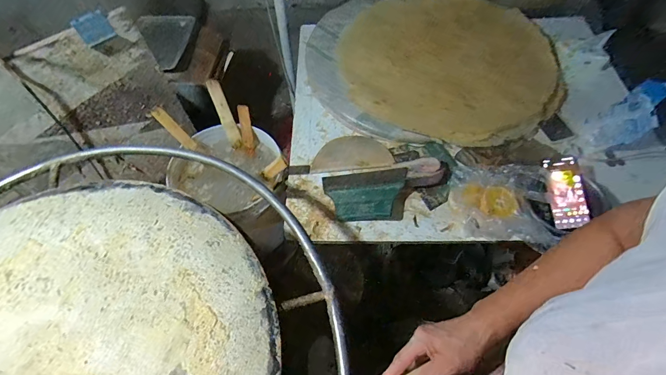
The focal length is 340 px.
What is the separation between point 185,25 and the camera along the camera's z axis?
1469 millimetres

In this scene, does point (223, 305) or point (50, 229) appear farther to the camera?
point (50, 229)

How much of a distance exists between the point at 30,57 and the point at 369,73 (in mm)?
772

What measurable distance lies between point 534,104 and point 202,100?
1060 millimetres

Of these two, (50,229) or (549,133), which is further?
(549,133)

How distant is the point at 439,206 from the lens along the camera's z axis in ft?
2.60

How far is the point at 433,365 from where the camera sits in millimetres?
425

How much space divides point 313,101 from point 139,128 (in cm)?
47.8

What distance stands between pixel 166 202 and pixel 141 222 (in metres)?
0.05

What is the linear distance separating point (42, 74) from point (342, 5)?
0.89 meters

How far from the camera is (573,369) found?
0.822 ft

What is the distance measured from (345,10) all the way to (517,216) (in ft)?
2.89

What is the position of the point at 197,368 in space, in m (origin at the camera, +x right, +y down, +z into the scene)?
(-0.183, 0.244, 0.461)

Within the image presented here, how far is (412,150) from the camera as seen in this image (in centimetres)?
87.9

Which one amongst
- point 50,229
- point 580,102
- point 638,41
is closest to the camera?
point 50,229

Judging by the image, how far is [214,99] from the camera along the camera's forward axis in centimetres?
88.7

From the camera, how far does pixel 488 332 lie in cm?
41.5

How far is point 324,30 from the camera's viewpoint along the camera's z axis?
1099mm

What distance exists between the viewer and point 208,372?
458 millimetres

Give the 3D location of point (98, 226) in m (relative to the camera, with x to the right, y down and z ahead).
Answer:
(-0.394, 0.065, 0.575)

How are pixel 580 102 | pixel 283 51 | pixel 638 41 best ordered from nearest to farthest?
pixel 638 41
pixel 580 102
pixel 283 51

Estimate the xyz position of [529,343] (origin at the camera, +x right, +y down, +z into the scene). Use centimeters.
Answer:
(16.4, 13.0, 28.6)

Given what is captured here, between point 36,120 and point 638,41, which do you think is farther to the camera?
point 638,41
